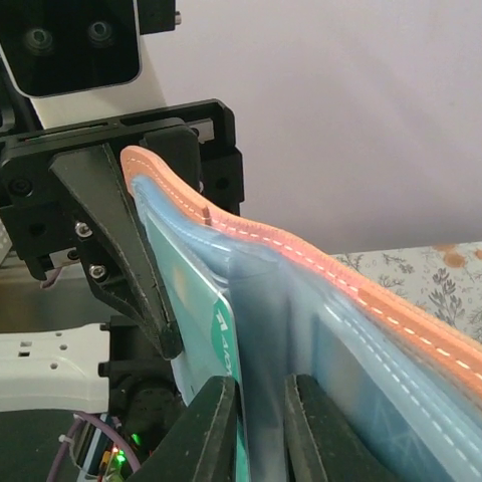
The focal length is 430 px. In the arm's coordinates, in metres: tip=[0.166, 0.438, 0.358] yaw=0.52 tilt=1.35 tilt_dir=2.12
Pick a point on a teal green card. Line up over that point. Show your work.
Teal green card: pixel (203, 311)
Where the gripper would land: below the image
Error right in the image ≈ -0.014 m
Error up in the image ≈ 0.016 m
Image right, in the arm's axes = (cos(yaw), sin(yaw)) = (cos(0.52), sin(0.52)) = (0.868, 0.497)
Image up, in the arm's axes = (-sin(yaw), cos(yaw)) = (-0.497, 0.868)
Move = error right * image right + error up * image up = -0.014 * (0.868, 0.497) + 0.016 * (-0.497, 0.868) = (-0.020, 0.007) m
Target = tip + move = (0.166, 0.438) + (-0.020, 0.007) = (0.146, 0.445) m
Distance to move = sqrt((-0.020)^2 + 0.007^2) = 0.021 m
Lined up to begin with (within 0.02 m)? 0.021 >= 0.02, so no
